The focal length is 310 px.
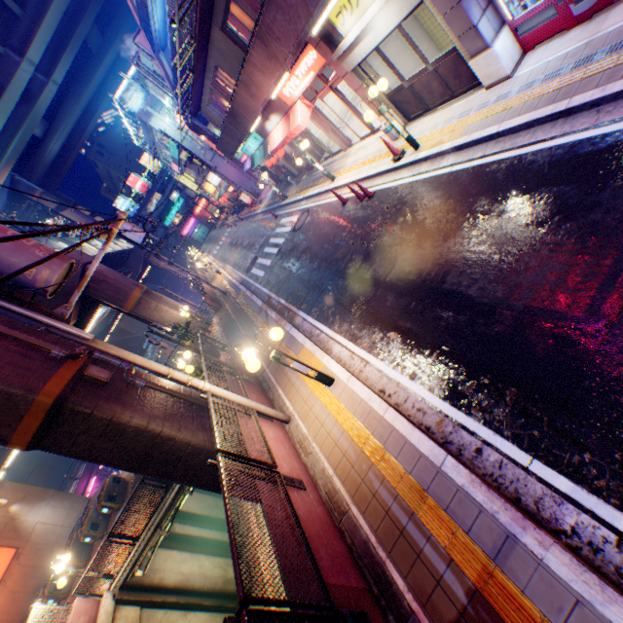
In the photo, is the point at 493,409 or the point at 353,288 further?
the point at 353,288

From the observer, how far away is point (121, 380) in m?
8.71

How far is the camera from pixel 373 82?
1002 cm

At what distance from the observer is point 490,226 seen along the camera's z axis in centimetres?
599

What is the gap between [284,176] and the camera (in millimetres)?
22234

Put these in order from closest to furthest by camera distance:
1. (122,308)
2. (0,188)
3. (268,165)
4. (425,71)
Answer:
(425,71) → (122,308) → (268,165) → (0,188)

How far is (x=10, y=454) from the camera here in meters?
19.4

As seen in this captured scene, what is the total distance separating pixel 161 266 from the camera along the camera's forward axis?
4822 centimetres

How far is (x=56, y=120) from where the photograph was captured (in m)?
43.0

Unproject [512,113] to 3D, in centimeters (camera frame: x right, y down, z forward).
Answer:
(434, -428, 672)

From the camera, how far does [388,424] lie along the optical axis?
5.39 metres

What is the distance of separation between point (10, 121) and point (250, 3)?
38341mm

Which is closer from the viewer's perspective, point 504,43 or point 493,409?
point 493,409

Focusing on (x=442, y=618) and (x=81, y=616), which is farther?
(x=81, y=616)

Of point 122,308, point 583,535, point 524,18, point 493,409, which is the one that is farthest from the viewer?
point 122,308

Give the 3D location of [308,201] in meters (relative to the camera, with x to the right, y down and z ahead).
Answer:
(-0.19, -6.22, 17.55)

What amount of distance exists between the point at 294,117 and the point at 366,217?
6.84 m

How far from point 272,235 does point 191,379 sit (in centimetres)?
1555

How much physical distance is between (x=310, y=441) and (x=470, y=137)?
8098 millimetres

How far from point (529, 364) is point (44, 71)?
163 feet

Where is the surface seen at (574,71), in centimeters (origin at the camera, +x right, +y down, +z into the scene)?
(495, -451, 586)

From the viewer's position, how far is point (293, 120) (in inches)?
547

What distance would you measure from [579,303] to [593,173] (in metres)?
2.30
